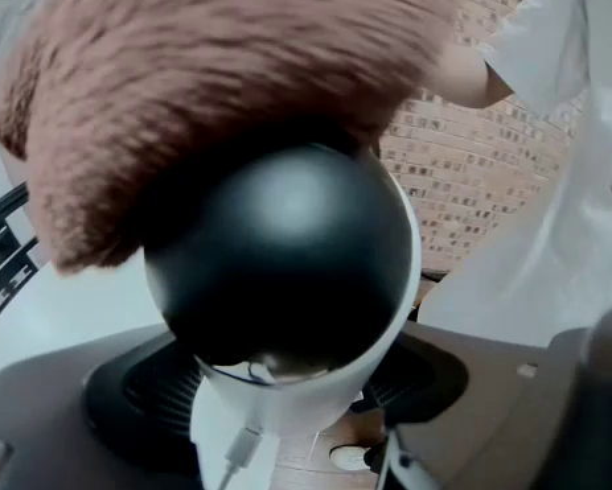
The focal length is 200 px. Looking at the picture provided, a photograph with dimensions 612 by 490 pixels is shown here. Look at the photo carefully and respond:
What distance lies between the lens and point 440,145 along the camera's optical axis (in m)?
0.84

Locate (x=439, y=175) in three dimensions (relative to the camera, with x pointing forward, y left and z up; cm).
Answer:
(93.8, -72.2, 35.4)

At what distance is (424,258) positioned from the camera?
1.31 meters

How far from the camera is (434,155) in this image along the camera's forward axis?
2.876 feet

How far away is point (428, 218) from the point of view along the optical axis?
1.11m

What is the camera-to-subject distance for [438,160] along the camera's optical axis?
89.1 centimetres

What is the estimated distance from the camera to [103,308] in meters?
0.32

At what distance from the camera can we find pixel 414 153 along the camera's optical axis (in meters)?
0.89

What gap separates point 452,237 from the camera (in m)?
1.18

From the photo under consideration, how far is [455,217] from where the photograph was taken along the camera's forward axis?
1.08 m
